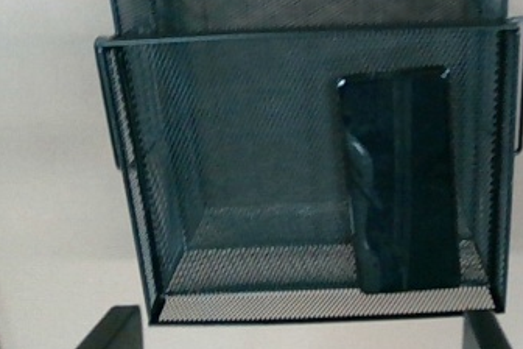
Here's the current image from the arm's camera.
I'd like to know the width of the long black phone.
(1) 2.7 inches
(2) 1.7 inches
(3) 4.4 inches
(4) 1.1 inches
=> 1
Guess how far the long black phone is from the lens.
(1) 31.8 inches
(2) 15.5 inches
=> 2
